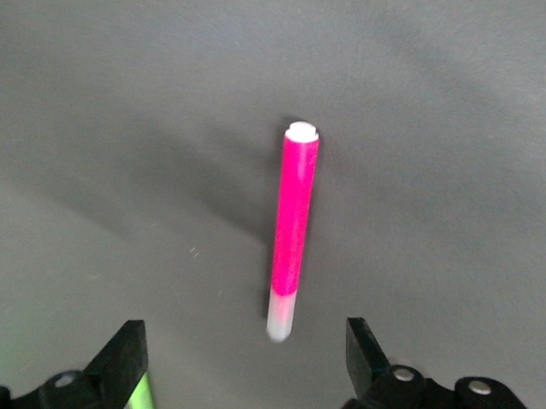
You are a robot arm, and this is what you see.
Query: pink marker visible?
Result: Yep.
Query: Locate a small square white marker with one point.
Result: No small square white marker in view.
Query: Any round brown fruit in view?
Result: Nope.
